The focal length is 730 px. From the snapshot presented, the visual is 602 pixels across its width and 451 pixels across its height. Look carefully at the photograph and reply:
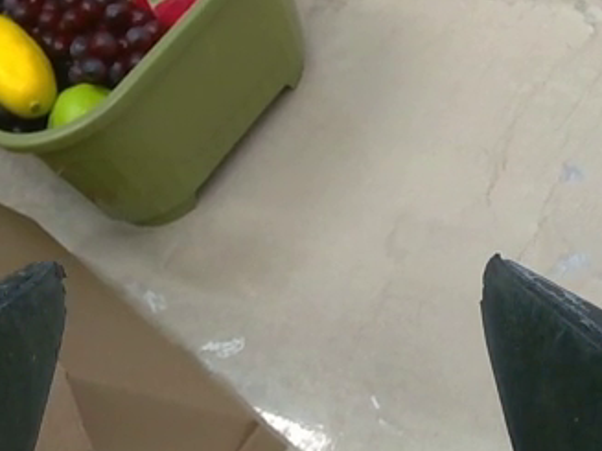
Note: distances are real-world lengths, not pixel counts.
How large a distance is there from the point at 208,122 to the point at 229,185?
7.7 cm

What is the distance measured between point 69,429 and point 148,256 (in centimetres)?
33.1

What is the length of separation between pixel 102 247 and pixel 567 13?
1.413ft

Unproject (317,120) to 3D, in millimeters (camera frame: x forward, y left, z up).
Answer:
(607, -13, 88)

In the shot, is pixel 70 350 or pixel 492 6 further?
pixel 492 6

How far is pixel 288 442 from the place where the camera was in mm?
491

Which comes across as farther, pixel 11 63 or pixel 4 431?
pixel 11 63

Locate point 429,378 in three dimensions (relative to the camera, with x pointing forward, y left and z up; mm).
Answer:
(485, -84, -100)

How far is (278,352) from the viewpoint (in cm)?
52.2

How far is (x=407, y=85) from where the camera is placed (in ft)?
1.963

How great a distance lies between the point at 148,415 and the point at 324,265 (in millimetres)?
233

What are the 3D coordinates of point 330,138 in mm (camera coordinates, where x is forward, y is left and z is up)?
(594, -24, 71)

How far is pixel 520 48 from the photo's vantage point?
585 millimetres

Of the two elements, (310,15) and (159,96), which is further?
(310,15)

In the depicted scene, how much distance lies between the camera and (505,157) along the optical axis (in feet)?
1.784

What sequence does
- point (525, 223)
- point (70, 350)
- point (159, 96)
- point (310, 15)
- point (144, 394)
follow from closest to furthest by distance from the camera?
point (70, 350) < point (144, 394) < point (159, 96) < point (525, 223) < point (310, 15)

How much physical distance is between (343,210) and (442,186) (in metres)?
0.077

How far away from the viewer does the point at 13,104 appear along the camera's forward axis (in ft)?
1.824

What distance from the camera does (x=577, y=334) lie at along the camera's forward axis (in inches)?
4.09

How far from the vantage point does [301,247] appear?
1.823 ft

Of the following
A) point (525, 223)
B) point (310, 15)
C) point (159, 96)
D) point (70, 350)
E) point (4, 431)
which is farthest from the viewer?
point (310, 15)

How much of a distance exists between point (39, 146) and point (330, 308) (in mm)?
229

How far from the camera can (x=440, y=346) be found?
0.493 meters
